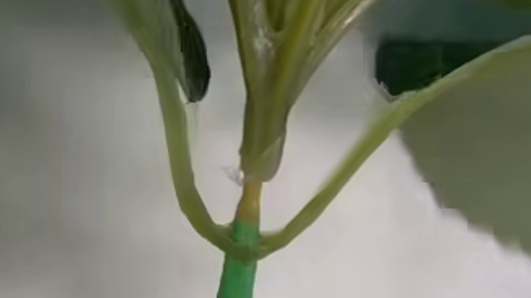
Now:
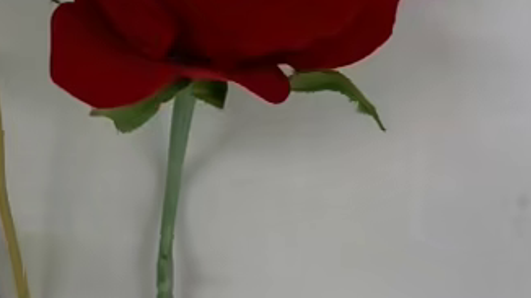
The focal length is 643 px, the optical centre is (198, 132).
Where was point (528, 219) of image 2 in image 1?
out of view
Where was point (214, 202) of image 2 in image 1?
out of view
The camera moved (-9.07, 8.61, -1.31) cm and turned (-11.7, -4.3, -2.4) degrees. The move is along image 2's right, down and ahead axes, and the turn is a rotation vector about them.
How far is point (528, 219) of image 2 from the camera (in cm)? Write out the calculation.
In image 1: out of view, so can't triangulate
Depth by eye ≈ 19.1 cm
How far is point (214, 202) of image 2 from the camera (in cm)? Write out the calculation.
In image 1: out of view, so can't triangulate
Depth by eye ≈ 20.2 cm
